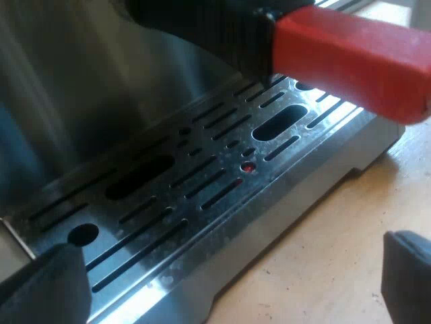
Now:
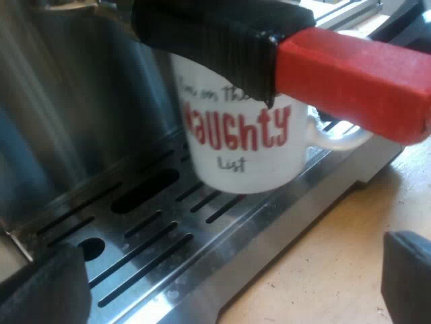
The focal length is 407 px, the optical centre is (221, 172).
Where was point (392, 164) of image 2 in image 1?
[388, 152]
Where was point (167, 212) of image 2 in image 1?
[162, 198]
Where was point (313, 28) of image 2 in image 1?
[312, 6]
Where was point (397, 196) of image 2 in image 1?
[394, 183]
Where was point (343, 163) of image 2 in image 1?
[340, 149]
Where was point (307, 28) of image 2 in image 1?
[306, 5]
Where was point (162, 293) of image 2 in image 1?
[156, 278]
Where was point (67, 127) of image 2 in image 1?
[59, 111]
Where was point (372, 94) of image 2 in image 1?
[372, 72]
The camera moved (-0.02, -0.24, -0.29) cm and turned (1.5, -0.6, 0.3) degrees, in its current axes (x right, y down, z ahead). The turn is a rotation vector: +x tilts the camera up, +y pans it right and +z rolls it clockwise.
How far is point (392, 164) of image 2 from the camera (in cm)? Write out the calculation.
Match in image 1: (388, 152)
Lens distortion: small
Without the rotation = (388, 152) rotated by (-1.5, 0.6, -0.3) degrees = (393, 162)
Shift in y = 162 - 164 = -2 px, too small to triangulate
Estimated depth ≈ 36.7 cm
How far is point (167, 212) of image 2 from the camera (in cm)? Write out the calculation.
Match in image 1: (162, 198)
Lens distortion: small
Without the rotation = (162, 198) rotated by (-1.5, 0.6, -0.3) degrees = (166, 209)
Shift in y = 209 - 212 = -3 px, too small to triangulate
Estimated depth ≈ 26.8 cm
